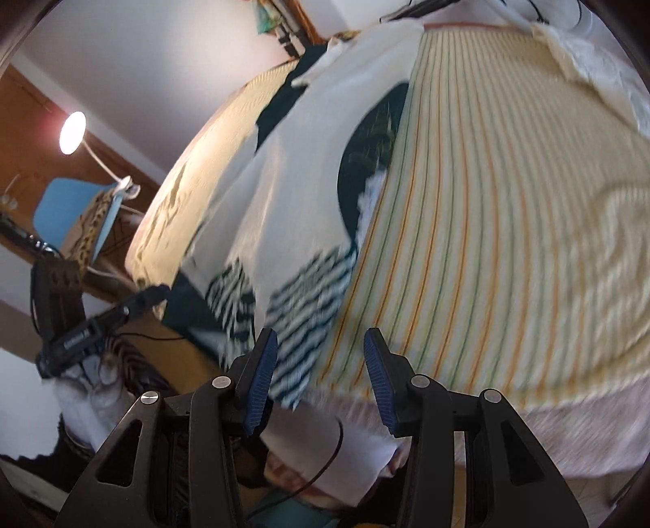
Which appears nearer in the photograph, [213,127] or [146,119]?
[213,127]

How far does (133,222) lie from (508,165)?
1.024 m

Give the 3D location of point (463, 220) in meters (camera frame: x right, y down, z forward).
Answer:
(0.083, -0.030, 0.132)

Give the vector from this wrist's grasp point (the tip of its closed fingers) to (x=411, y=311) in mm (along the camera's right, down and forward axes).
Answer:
(46, -14, 1)

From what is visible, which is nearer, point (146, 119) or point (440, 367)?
point (440, 367)

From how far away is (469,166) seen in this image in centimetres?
13.7

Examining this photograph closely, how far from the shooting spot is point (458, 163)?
0.467ft

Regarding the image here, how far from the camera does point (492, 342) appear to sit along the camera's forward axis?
104 millimetres

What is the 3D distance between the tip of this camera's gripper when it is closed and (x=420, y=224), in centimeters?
8.8

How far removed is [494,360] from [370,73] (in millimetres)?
289

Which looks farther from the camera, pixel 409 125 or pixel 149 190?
pixel 149 190

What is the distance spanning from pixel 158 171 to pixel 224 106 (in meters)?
1.223

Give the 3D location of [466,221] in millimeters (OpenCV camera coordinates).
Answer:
(85, -29, 131)

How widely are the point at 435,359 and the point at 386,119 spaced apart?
185mm

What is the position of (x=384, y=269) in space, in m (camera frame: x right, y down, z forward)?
(0.035, 0.000, 0.146)

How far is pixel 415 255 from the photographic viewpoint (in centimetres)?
14.0

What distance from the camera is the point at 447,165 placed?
0.146 metres

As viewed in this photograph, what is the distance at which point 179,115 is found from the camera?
814mm

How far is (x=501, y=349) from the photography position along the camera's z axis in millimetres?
100

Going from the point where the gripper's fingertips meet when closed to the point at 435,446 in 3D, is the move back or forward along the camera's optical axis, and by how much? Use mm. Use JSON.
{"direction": "back", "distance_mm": 84}

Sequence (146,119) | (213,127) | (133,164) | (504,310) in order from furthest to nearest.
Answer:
1. (133,164)
2. (146,119)
3. (213,127)
4. (504,310)

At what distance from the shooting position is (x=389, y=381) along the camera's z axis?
0.074m

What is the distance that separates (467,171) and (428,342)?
0.113 metres

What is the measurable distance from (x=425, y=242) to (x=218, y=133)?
0.475 m

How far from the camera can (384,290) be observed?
0.142m

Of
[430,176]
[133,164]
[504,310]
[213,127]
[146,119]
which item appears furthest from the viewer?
[133,164]

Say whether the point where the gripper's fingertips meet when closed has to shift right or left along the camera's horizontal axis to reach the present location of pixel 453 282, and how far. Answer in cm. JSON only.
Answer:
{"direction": "right", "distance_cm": 7.0}
